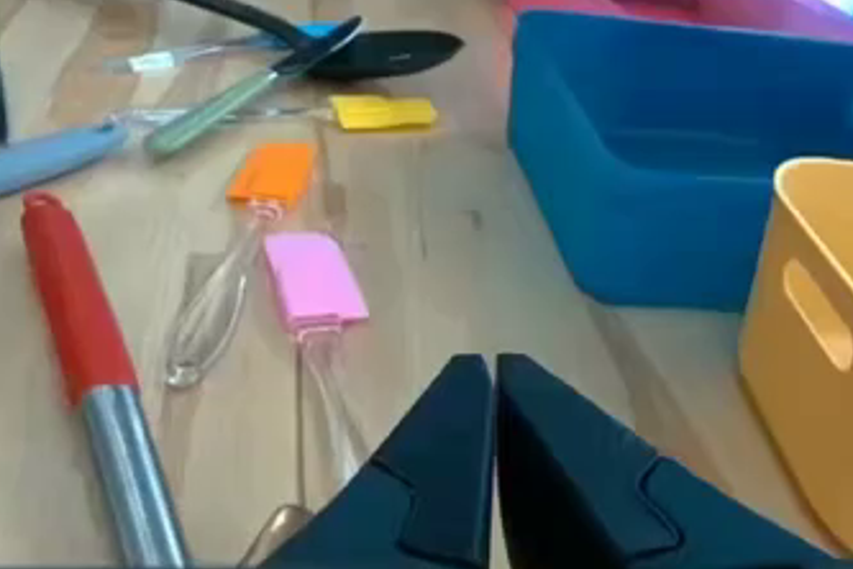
If a level laser beam moves downward across the image from its top, which of the metal shaft at x=119, y=437 or the thin pale handle at x=211, y=313 does it cross first?
1) the thin pale handle 2) the metal shaft
1
Suppose the left side of the image were blacked out. Would the thin pale handle at x=211, y=313 be hidden?
1) no 2) yes
2
